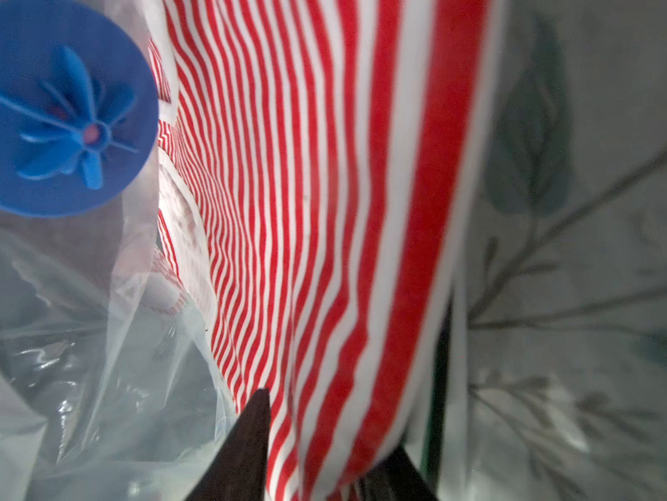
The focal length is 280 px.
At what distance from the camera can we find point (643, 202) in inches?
1.81

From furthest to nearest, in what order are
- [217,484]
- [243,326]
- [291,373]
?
1. [243,326]
2. [291,373]
3. [217,484]

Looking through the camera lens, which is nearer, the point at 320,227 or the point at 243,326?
the point at 320,227

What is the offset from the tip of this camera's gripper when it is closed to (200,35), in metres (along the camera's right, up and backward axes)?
(-0.044, 0.125, -0.005)

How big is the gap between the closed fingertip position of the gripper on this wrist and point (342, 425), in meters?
0.017

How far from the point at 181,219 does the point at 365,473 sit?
0.581 feet

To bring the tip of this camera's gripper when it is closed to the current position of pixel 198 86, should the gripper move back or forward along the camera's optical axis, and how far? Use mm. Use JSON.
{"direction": "forward", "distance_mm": 21}

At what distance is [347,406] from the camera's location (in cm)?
8.2

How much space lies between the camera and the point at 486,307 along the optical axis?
0.070 m

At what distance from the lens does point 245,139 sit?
10.7 cm

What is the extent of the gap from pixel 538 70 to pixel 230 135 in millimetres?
102

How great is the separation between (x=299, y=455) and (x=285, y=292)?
51mm

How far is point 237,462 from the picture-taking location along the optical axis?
0.065 metres

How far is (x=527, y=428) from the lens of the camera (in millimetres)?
69

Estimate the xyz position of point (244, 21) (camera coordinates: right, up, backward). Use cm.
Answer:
(-2.8, 6.6, -8.4)

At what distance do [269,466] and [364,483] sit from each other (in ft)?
0.163

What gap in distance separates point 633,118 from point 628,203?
0.012 m

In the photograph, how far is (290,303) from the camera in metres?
0.110

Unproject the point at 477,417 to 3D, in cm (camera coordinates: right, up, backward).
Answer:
(3.8, -4.2, -7.9)

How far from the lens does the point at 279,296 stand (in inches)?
4.57

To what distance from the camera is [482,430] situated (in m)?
0.079

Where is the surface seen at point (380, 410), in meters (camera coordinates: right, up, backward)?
(0.012, -0.041, -0.078)

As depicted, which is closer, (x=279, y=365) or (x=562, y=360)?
(x=562, y=360)

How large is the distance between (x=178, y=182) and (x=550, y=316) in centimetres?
19.4

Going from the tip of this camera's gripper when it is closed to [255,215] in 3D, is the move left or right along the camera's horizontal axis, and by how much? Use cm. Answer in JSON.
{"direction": "left", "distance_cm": 2.7}

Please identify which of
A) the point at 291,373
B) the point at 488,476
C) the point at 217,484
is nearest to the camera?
the point at 217,484

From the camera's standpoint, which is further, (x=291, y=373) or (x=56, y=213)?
(x=291, y=373)
